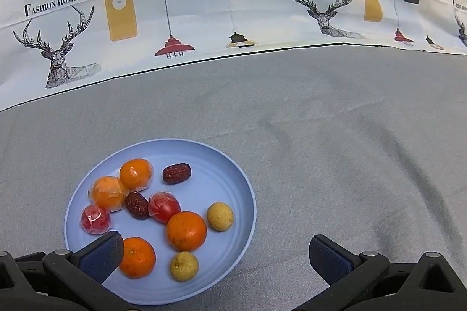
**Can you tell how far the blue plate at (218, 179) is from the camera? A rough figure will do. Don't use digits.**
thirty-two centimetres

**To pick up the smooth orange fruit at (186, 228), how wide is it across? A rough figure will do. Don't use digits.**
four centimetres

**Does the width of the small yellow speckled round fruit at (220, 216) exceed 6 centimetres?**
no

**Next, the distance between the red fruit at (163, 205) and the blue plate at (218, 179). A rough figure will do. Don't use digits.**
seven centimetres

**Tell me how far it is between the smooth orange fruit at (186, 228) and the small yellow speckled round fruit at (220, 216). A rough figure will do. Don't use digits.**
four centimetres

